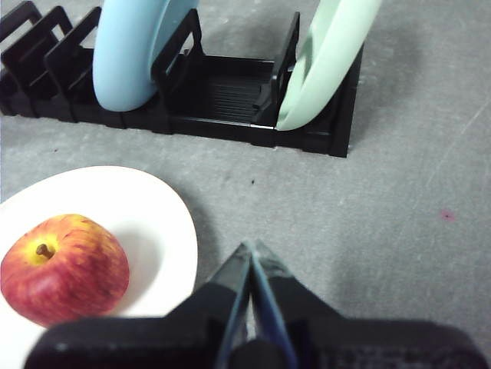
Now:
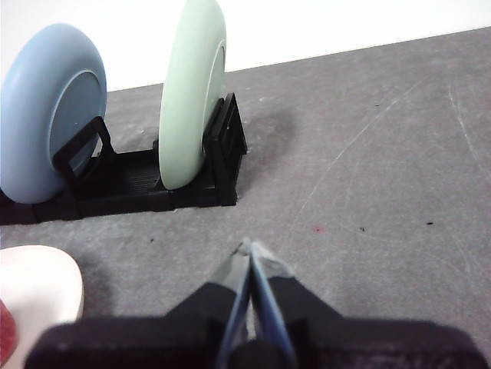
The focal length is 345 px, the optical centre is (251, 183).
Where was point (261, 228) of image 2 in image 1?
[378, 197]
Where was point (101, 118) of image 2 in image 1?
[196, 10]
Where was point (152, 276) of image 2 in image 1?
[257, 228]
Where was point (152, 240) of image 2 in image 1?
[253, 182]
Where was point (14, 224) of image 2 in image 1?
[99, 124]
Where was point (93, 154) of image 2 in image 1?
[181, 51]
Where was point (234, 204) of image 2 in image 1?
[344, 156]
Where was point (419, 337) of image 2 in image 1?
on the gripper
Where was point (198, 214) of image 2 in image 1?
[302, 160]
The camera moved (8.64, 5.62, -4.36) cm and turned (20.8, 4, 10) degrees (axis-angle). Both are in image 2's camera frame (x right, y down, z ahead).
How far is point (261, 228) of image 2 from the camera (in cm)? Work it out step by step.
Same point in image 1: (378, 197)
Lens distortion: small
Corrected for the turn = (378, 197) rotated by (-20.8, -4, -10) degrees = (371, 305)
Parallax in x = 371 - 261 = 110 px
Pixels from centre = 371 - 251 = 120 px
Depth = (focal length * move right - pixels from centre * move ahead) / parallax = (345 * 8.64 - 120 * (-4.36)) / 110 = (2980.8 - (-523.2)) / 110 = 3504 / 110 = 31.9 cm
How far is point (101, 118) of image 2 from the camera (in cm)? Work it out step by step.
Same point in image 1: (196, 10)
Lens distortion: small
Corrected for the turn = (196, 10) rotated by (-20.8, -4, -10) degrees = (161, 159)
Parallax in x = 161 - 101 = 60 px
Pixels from centre = 161 - 251 = -90 px
Depth = (focal length * move right - pixels from centre * move ahead) / parallax = (345 * 8.64 - (-90) * (-4.36)) / 60 = (2980.8 - 392.4) / 60 = 2588.4 / 60 = 43.1 cm
